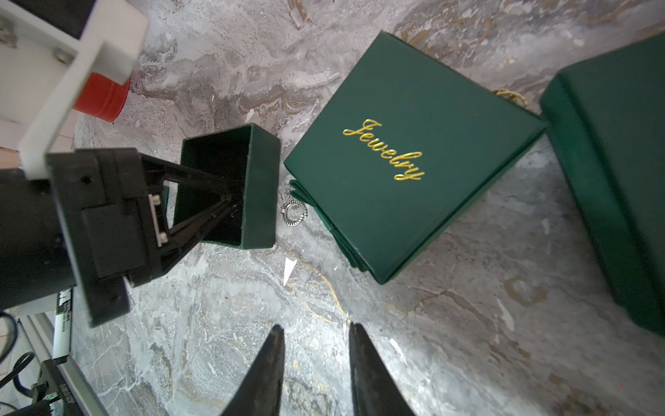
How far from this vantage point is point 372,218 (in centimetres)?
11.0

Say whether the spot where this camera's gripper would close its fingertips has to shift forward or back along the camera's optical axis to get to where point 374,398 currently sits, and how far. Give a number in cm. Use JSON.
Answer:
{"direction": "back", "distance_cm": 3.5}

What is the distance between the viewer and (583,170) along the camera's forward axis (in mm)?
84

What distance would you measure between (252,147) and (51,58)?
9.2 centimetres

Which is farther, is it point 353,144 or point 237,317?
point 237,317

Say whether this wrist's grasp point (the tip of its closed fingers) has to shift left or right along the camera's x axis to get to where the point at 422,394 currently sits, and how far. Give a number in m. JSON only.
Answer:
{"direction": "right", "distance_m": 0.054}

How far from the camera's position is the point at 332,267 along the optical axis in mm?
155

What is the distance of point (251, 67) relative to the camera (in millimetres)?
218

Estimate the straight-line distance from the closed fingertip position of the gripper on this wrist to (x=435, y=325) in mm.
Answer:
68

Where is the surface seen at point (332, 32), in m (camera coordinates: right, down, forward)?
(0.011, -0.123, 0.178)

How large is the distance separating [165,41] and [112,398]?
1.358 feet

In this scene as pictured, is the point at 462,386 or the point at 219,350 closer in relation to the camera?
the point at 462,386

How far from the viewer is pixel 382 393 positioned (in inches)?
2.41

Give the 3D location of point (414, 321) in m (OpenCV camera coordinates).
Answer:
(0.052, 0.059, 0.128)

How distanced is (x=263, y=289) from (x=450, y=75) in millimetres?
171

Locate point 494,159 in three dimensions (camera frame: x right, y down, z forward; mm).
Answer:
(68, -17, 89)

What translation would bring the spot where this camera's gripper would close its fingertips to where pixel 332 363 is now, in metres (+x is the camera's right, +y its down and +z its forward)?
(0.008, 0.043, 0.052)

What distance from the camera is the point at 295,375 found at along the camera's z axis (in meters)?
0.16

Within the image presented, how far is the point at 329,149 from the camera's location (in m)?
0.13

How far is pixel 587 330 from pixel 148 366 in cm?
34.0

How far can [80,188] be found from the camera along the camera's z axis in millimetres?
87

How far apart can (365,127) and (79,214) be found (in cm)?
12.2

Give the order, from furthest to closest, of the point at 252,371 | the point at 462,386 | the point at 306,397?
the point at 306,397 → the point at 462,386 → the point at 252,371

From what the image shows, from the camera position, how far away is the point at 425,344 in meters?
0.12

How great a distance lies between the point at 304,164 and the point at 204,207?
0.10 metres

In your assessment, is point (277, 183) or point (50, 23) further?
point (277, 183)

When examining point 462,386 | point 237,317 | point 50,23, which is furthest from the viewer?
point 237,317
